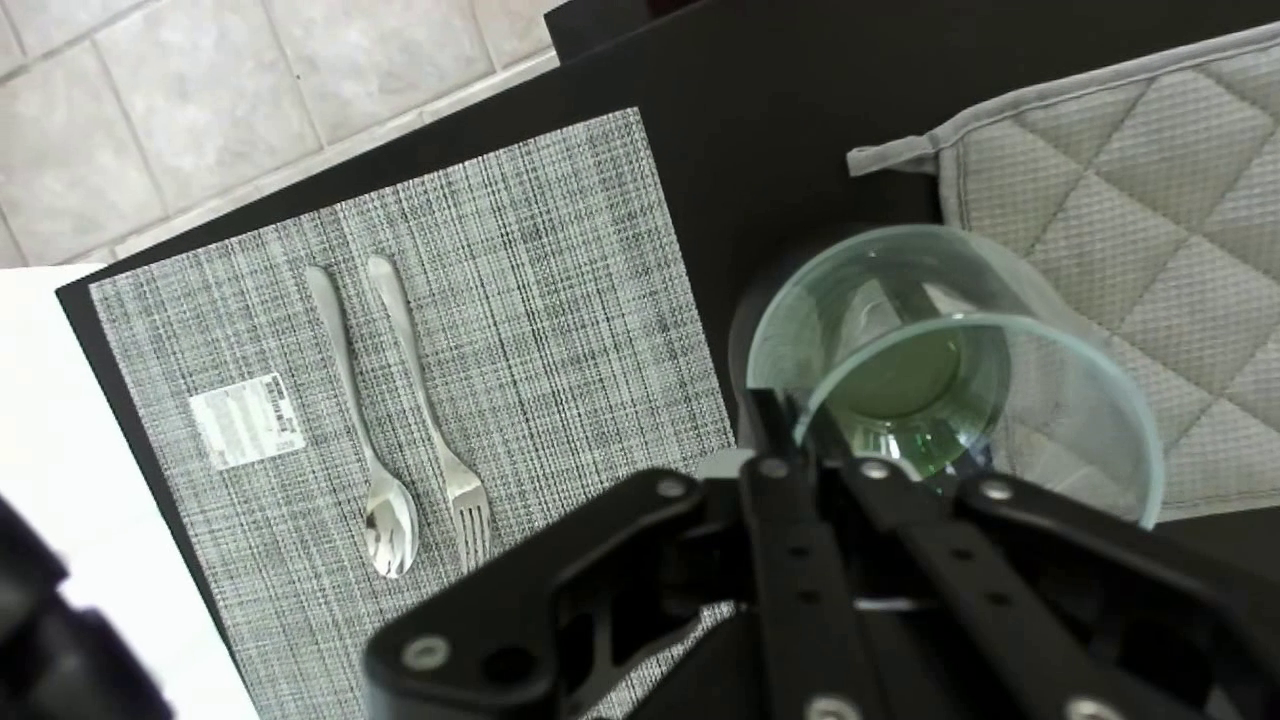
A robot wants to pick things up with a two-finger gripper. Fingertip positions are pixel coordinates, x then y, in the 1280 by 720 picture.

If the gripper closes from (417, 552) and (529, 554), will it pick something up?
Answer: No

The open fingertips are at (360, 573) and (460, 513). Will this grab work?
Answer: Yes

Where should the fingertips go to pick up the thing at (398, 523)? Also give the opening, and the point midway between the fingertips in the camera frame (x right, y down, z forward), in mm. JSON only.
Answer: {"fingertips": [[361, 539], [435, 509]], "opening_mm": 51, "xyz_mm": [-138, 91, 409]}

